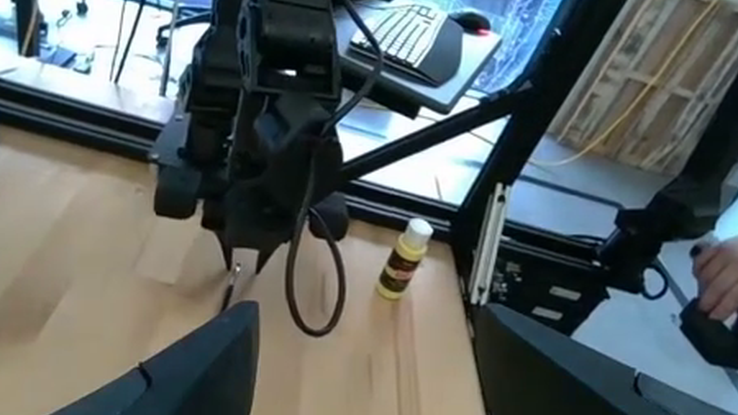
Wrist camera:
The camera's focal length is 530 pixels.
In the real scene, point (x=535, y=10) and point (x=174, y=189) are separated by 341.6 cm, point to point.
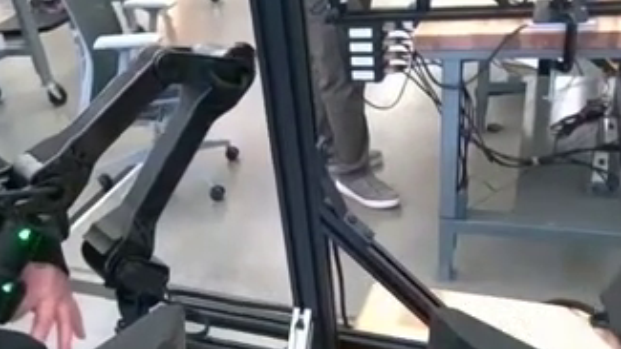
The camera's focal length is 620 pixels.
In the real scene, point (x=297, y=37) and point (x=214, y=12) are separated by 486.0 cm, point to point.
